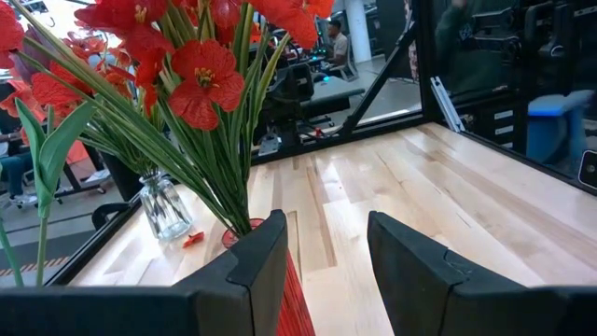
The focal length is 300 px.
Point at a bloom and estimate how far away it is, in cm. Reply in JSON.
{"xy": [203, 62], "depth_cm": 12.5}
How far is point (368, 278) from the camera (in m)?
0.320
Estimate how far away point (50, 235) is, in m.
2.758
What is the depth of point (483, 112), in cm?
73.4
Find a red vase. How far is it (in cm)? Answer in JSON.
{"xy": [293, 317], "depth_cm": 22.4}
